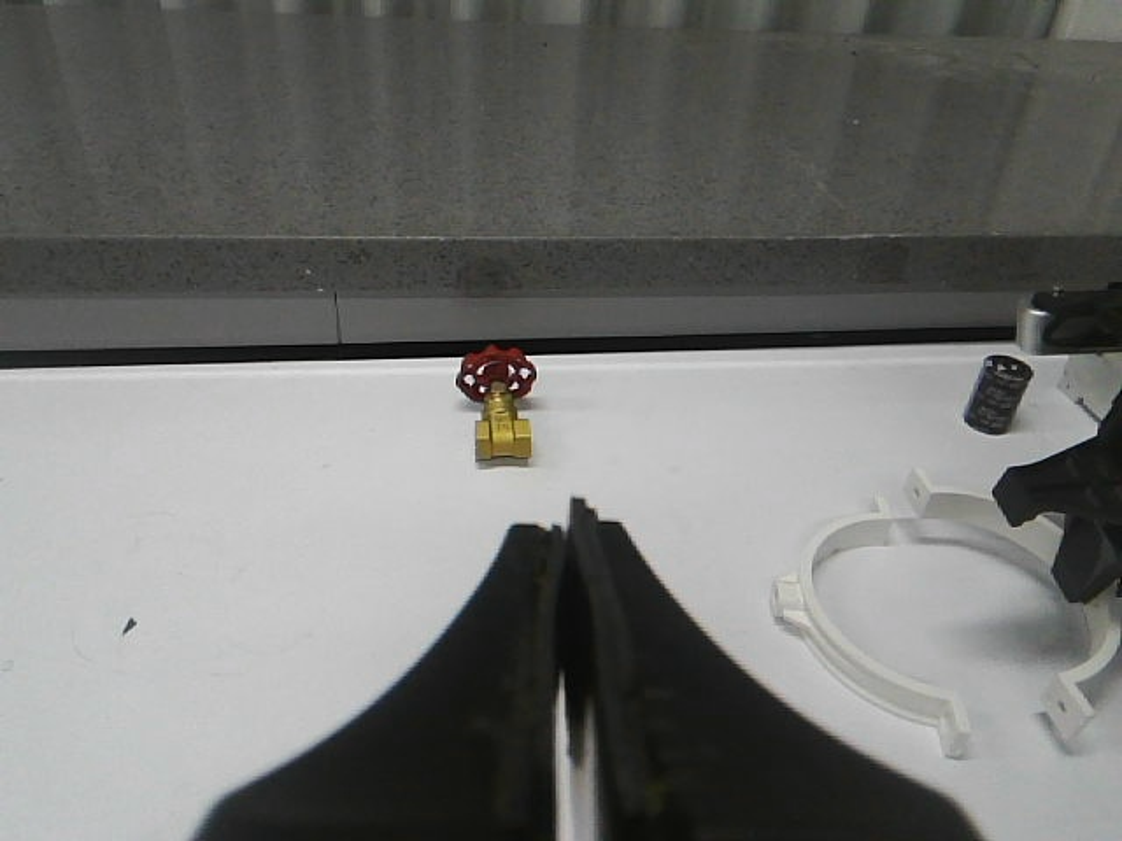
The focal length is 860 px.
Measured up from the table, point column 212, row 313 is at 38 millimeters.
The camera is 341 millimeters above the table.
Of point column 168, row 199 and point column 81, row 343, point column 168, row 199 is higher.
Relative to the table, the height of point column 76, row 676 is 0 millimeters.
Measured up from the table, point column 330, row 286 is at 60 millimeters.
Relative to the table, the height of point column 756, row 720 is 278 millimeters.
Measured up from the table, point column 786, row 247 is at 85 millimeters.
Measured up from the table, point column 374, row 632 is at 0 millimeters.
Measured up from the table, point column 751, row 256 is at 79 millimeters.
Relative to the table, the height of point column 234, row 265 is 78 millimeters.
